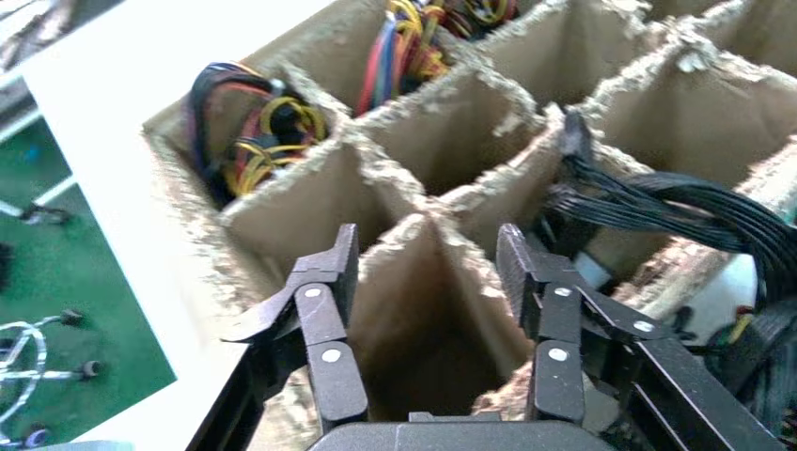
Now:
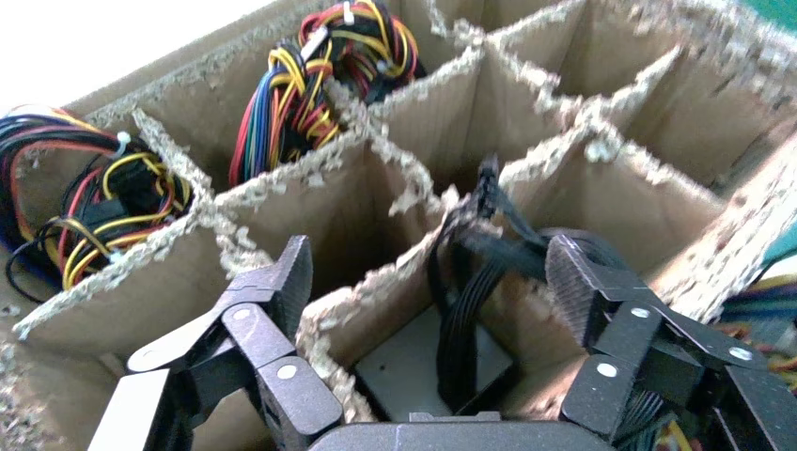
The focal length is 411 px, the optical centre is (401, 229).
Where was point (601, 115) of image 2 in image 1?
[695, 30]
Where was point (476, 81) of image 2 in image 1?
[566, 19]
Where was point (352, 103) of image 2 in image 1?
[459, 43]
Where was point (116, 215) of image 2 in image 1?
[274, 144]
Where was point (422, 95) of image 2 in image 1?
[521, 31]
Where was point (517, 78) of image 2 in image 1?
[607, 8]
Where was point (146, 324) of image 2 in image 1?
[298, 234]
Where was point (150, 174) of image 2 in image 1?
[295, 114]
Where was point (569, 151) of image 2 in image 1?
[663, 64]
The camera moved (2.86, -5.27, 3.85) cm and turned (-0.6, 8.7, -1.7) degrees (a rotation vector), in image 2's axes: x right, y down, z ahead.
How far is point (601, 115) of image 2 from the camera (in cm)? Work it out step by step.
Match in image 1: (695, 30)
Lens distortion: small
Corrected for the turn = (695, 30) rotated by (0.6, -8.7, 1.7) degrees = (616, 50)
Parallax in y = 50 - 115 = -65 px
Pixels from centre = 50 - 229 = -179 px
Depth = (focal length · move down - pixels from centre · move ahead) / parallax = (411 · (-5.27) - (-179) · 3.85) / (-65) = (-2165.97 - (-689.15)) / (-65) = -1476.82 / (-65) = 22.7 cm
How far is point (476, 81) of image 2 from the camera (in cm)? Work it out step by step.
Match in image 1: (566, 19)
Lens distortion: small
Corrected for the turn = (566, 19) rotated by (0.6, -8.7, 1.7) degrees = (504, 28)
Parallax in y = 28 - 81 = -53 px
Pixels from centre = 28 - 229 = -201 px
Depth = (focal length · move down - pixels from centre · move ahead) / parallax = (411 · (-5.27) - (-201) · 3.85) / (-53) = (-2165.97 - (-773.85)) / (-53) = -1392.12 / (-53) = 26.3 cm
